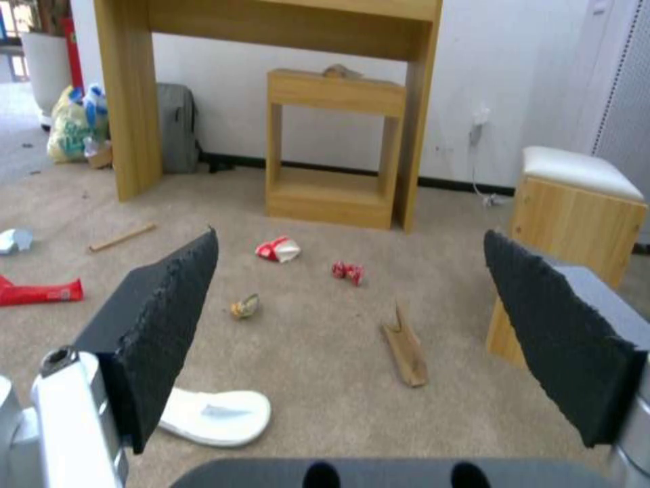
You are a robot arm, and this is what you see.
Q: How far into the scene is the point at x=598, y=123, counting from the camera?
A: 141 cm
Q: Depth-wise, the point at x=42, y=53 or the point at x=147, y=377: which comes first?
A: the point at x=147, y=377
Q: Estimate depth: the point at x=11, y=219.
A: 129 cm
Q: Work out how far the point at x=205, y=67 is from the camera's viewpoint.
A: 194 cm
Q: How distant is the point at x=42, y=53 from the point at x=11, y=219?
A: 130 cm
